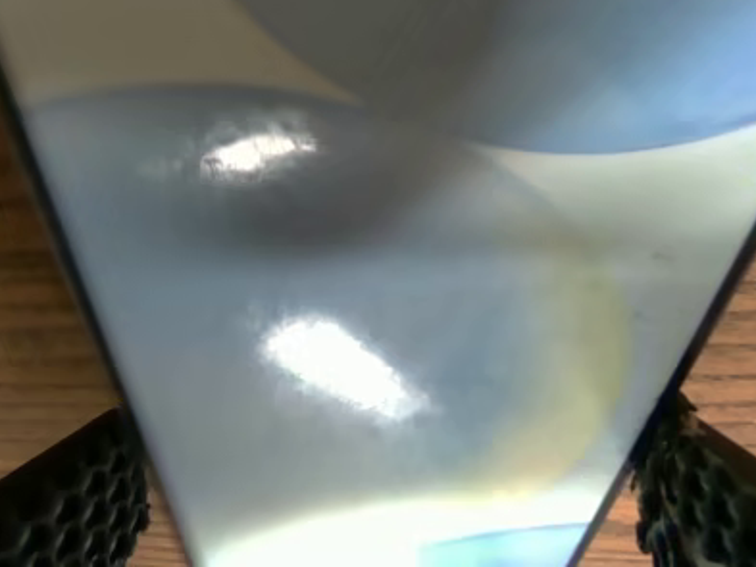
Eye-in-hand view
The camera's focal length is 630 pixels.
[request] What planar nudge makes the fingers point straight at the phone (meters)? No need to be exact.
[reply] Right: 0.01 meters, then up: 0.05 meters
